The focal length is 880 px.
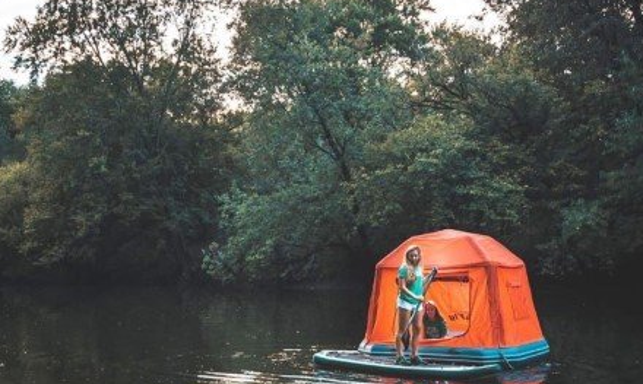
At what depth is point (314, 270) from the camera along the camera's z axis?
40449mm

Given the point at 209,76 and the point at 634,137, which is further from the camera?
the point at 209,76

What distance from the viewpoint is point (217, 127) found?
48017 mm

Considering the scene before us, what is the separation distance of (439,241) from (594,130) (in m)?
15.8

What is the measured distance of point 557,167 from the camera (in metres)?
30.5

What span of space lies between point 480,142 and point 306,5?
32.0 feet

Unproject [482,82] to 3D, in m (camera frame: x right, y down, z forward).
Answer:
(5.88, -4.00, 32.27)

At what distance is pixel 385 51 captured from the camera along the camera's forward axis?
125ft

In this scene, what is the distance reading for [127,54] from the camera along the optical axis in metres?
46.3

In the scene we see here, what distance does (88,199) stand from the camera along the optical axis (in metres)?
44.6

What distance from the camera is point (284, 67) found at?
108ft

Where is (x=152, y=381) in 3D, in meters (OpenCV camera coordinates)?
(-2.53, 2.85, 13.15)

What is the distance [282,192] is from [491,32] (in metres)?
11.2

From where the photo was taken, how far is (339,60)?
32.7 m

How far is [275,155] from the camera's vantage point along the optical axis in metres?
34.1

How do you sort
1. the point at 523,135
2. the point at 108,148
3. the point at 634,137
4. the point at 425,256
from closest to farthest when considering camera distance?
the point at 425,256, the point at 634,137, the point at 523,135, the point at 108,148

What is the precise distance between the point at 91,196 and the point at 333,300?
1760 centimetres

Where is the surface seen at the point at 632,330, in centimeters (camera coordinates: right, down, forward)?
(706, 316, 2044)

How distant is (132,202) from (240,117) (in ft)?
25.6

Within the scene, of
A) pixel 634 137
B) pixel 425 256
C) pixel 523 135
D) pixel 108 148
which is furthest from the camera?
pixel 108 148

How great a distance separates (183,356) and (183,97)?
32.2m

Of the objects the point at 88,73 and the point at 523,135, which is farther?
the point at 88,73

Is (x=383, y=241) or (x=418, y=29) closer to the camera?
(x=383, y=241)
